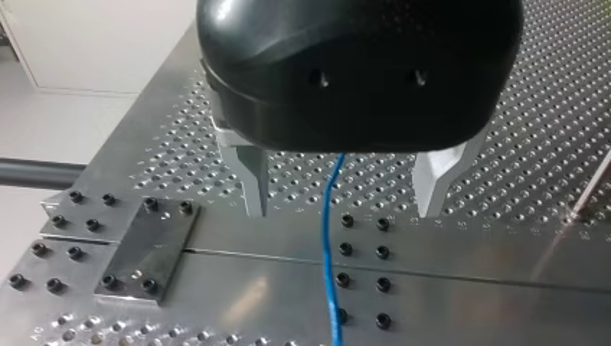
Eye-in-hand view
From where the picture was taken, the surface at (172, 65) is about 567 mm away.
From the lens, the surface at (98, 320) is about 308 mm away.
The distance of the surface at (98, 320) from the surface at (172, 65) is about 362 mm.
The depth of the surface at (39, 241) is 357 mm.
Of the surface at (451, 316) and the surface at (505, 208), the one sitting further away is the surface at (505, 208).
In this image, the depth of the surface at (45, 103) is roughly 1709 mm.
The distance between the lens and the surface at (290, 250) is 353 mm.
